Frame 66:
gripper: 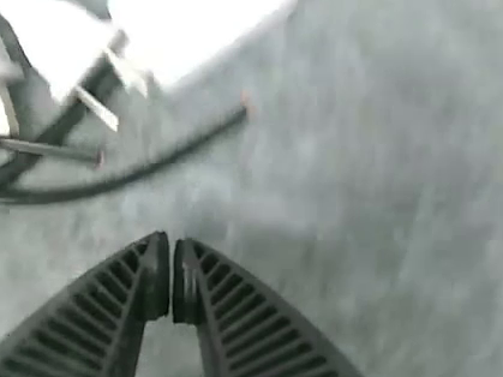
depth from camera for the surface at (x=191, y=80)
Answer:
Roughly 15.3 cm.
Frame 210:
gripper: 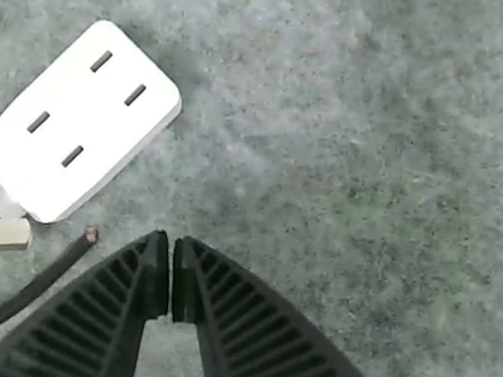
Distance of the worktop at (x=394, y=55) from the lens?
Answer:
Roughly 16.9 cm.
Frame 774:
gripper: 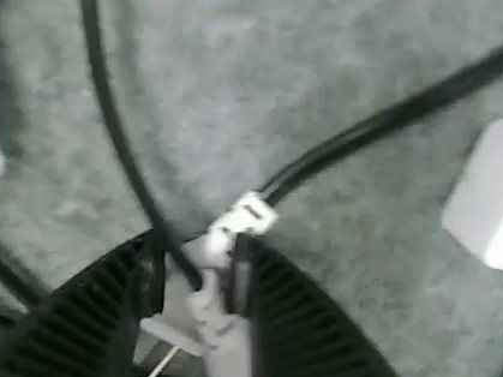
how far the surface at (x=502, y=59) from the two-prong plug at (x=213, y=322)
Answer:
Roughly 10.0 cm.
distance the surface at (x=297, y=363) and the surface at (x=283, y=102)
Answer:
Roughly 6.7 cm.
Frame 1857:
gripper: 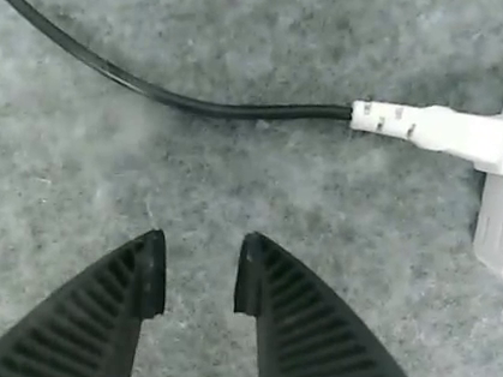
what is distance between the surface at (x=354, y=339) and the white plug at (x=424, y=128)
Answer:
Roughly 5.6 cm.
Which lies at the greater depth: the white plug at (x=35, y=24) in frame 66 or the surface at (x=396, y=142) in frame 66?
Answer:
The surface at (x=396, y=142) in frame 66.
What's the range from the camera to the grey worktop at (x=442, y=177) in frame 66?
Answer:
Roughly 16.9 cm.
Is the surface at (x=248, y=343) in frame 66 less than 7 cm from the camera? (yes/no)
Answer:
No.
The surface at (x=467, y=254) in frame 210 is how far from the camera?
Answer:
Roughly 17.1 cm.
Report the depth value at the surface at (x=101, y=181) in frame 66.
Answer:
Roughly 14.7 cm.
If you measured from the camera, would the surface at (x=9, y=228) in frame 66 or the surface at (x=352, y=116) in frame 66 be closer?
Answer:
The surface at (x=9, y=228) in frame 66.
